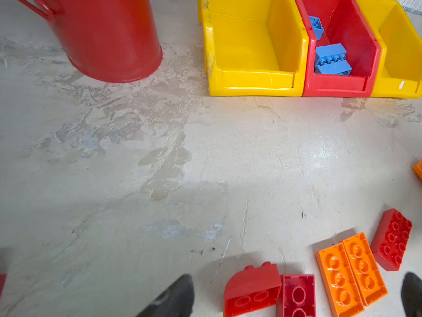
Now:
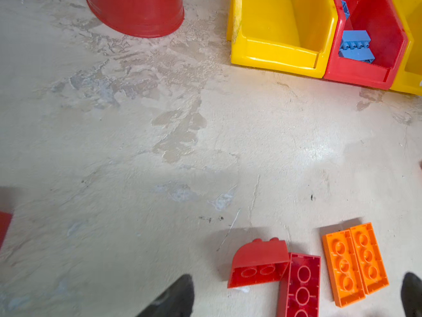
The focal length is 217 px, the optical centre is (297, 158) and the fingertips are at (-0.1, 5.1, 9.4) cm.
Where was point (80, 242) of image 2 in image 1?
[74, 293]
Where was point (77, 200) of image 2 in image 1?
[69, 251]
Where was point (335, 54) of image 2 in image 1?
[311, 72]
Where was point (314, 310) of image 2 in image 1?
out of view
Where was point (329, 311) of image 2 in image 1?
out of view
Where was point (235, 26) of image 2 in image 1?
[210, 61]
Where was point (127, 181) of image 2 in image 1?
[117, 225]
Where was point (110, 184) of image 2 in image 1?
[100, 230]
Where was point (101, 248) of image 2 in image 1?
[95, 296]
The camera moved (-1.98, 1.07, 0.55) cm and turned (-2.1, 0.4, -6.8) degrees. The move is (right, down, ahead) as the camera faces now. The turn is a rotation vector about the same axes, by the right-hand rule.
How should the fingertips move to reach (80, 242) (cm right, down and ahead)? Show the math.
In image 1: (74, 293)
Lens distortion: small
With the camera's turn undone = (74, 293) rotated by (2.1, -0.4, 6.8) degrees = (61, 256)
Disparity in x = 61 - 80 = -19 px
Pixels from centre = 61 - 297 = -236 px
Depth = (focal length * move right - pixels from centre * move ahead) / disparity = (217 * (-1.98) - (-236) * 0.55) / (-19) = (-429.66 - (-129.8)) / (-19) = -299.86 / (-19) = 15.8 cm
Right of the camera: about -15.9 cm
Down from the camera: about 5.8 cm
From the fingertips = (right, down, depth) - fingertips = (-15.9, 5.8, 15.8) - (-0.1, 5.1, 9.4) = (-15.8, 0.7, 6.4) cm
Between the fingers? no
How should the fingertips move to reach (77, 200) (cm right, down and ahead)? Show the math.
In image 1: (69, 251)
Lens distortion: small
With the camera's turn undone = (69, 251) rotated by (2.1, -0.4, 6.8) degrees = (60, 215)
Disparity in x = 60 - 77 = -17 px
Pixels from centre = 60 - 297 = -237 px
Depth = (focal length * move right - pixels from centre * move ahead) / disparity = (217 * (-1.98) - (-237) * 0.55) / (-17) = (-429.66 - (-130.35)) / (-17) = -299.31 / (-17) = 17.6 cm
Right of the camera: about -17.8 cm
Down from the camera: about 3.2 cm
From the fingertips = (right, down, depth) - fingertips = (-17.8, 3.2, 17.6) - (-0.1, 5.1, 9.4) = (-17.7, -1.9, 8.2) cm
Between the fingers? no
